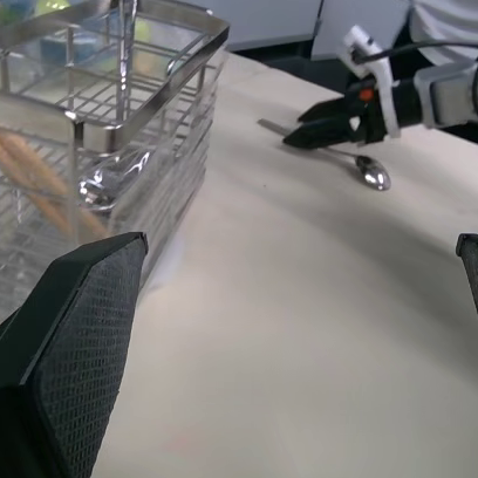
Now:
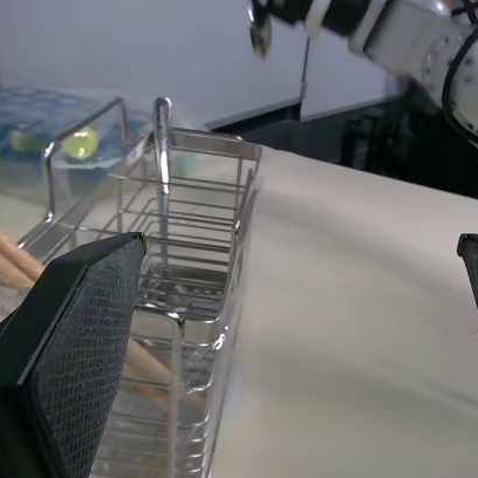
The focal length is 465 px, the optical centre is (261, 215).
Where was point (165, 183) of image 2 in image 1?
[126, 46]
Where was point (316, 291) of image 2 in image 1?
[279, 194]
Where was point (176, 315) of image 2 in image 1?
[74, 115]
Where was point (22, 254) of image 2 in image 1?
out of view
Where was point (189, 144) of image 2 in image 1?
[156, 12]
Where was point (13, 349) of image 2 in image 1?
on the gripper
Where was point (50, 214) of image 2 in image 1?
out of view
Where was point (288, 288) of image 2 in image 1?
[251, 188]
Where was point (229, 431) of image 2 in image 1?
[160, 299]
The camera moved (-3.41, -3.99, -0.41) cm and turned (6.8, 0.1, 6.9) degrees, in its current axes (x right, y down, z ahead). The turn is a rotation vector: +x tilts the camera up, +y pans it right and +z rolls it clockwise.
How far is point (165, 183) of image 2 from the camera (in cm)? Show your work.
Same point in image 1: (126, 46)
Lens distortion: small
With the camera's turn undone = (126, 46) rotated by (-6.8, -0.1, -6.9) degrees = (114, 123)
Disparity in y = 123 − 183 = -60 px
Pixels from centre = 123 − 215 = -92 px
Depth = (focal length × move down − pixels from centre × move ahead) ÷ disparity = (465 × (-3.99) − (-92) × (-0.41)) ÷ (-60) = (-1855.35 − 37.72) ÷ (-60) = -1893.07 ÷ (-60) = 31.6 cm
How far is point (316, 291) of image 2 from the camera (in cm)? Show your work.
Same point in image 1: (279, 194)
Lens distortion: small
With the camera's turn undone = (279, 194) rotated by (-6.8, -0.1, -6.9) degrees = (279, 247)
Disparity in y = 247 − 291 = -44 px
Pixels from centre = 247 − 215 = 32 px
Depth = (focal length × move down − pixels from centre × move ahead) ÷ disparity = (465 × (-3.99) − 32 × (-0.41)) ÷ (-44) = (-1855.35 − (-13.12)) ÷ (-44) = -1842.23 ÷ (-44) = 41.9 cm
